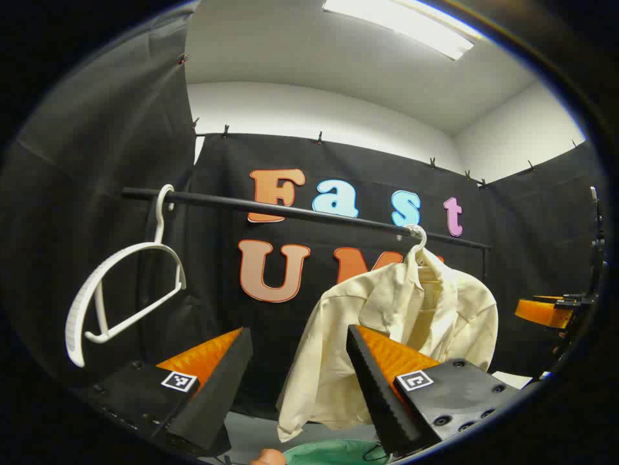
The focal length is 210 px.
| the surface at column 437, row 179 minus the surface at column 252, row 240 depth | 161 millimeters |
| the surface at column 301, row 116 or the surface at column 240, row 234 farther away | the surface at column 301, row 116 |
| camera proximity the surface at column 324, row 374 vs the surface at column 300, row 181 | the surface at column 324, row 374 |
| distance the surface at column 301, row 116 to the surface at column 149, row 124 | 1334 millimeters |
